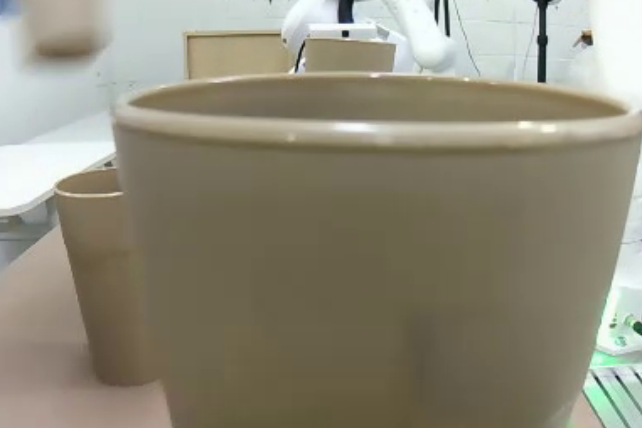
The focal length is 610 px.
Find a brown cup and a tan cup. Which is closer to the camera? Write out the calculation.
Brown cup: pixel (90, 199), depth: about 40.5 cm
Tan cup: pixel (378, 251), depth: about 6.5 cm
Depths: 6.5 < 40.5
Answer: tan cup
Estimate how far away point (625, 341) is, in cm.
74.2
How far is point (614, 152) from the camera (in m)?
0.07
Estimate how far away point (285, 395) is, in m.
0.07
